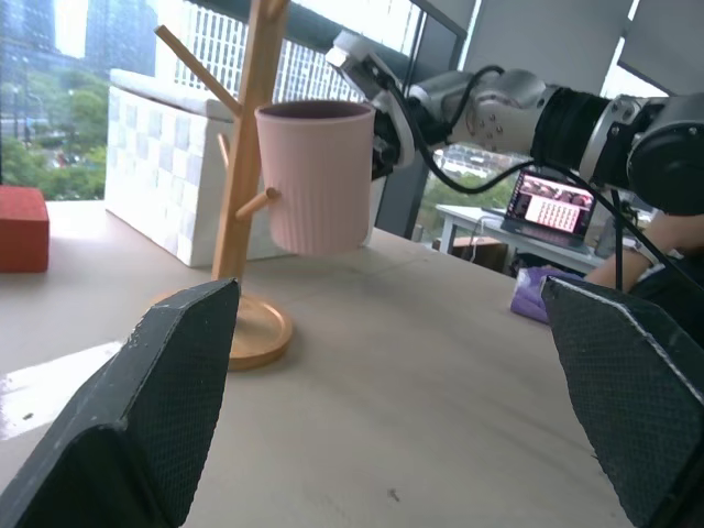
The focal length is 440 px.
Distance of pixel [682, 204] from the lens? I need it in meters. 0.310 m
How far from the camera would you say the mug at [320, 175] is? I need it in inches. 11.7 in
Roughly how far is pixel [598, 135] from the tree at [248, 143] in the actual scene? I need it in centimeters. 27.4 cm
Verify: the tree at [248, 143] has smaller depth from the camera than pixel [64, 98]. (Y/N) Y
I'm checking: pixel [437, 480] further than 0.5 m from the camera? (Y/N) N
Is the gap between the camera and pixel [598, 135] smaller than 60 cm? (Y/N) Y
